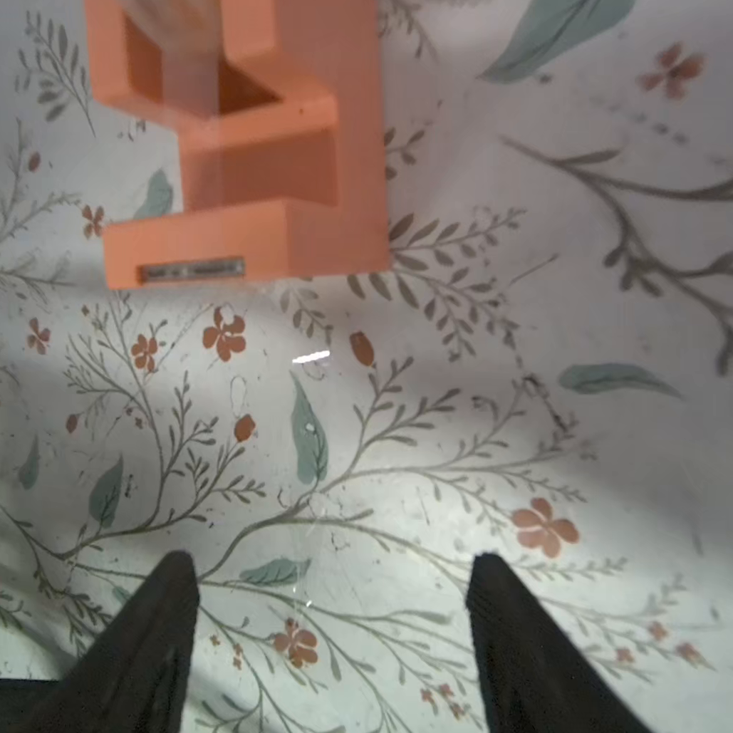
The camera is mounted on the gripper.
sideways + vertical offset from gripper axis to the orange dispenser at 269,107
In inches, please.
left 0.6 and up 3.1

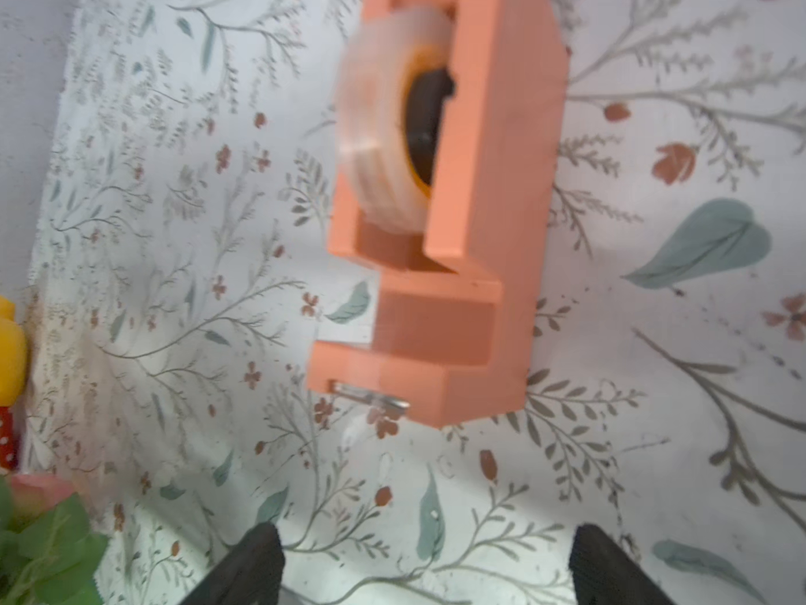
sideways + vertical offset from gripper axis to the orange tape dispenser at 452,69
In inches, please.
right 0.2 and up 3.9

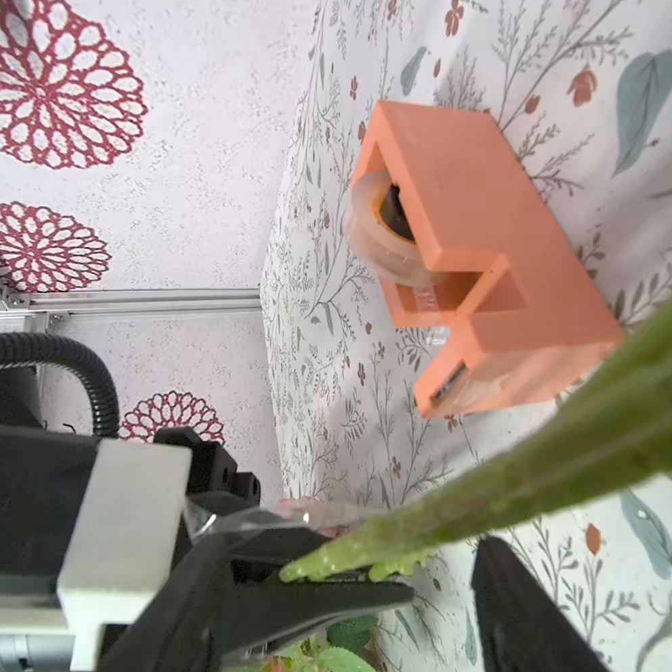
sideways + vertical offset from gripper axis to the small orange block-shaped tape dispenser at 507,367
In inches, please.
right 1.8 and up 0.4

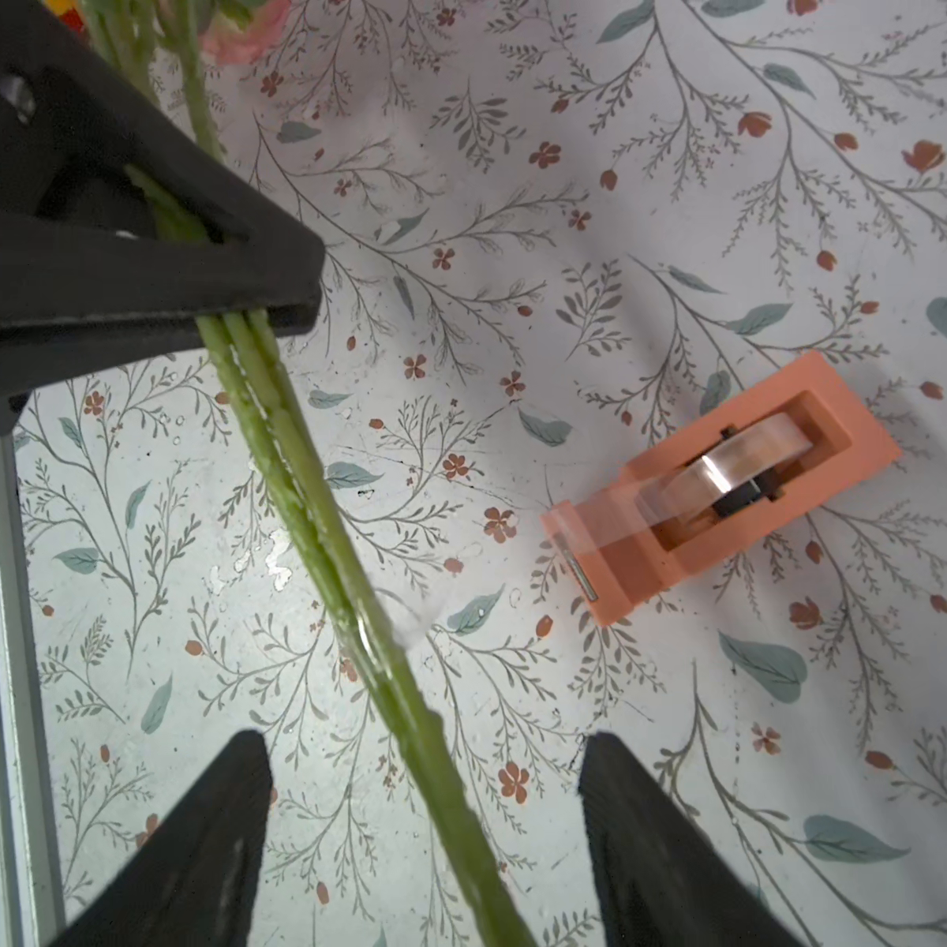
sideways + vertical offset from gripper axis to the small orange block-shaped tape dispenser at 791,442
In inches, please.
right 4.6 and up 0.7

